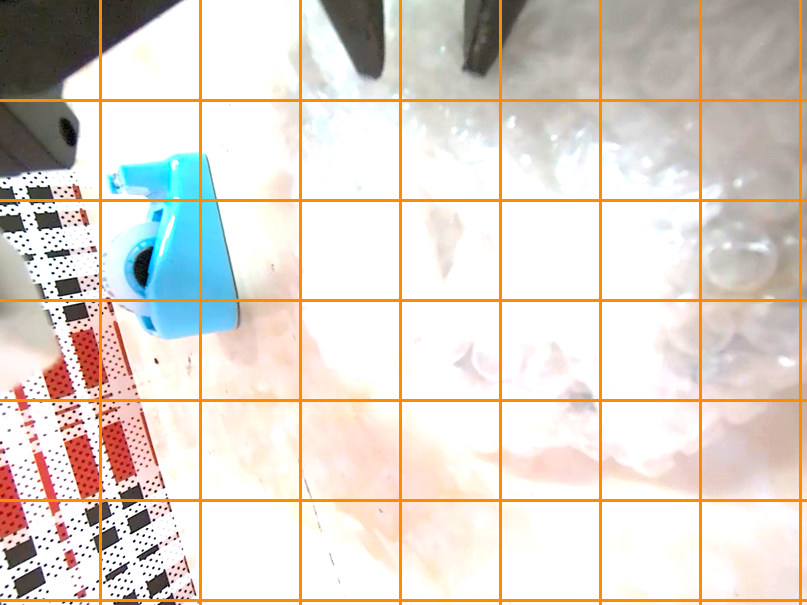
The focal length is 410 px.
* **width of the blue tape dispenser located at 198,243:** 7.9 cm
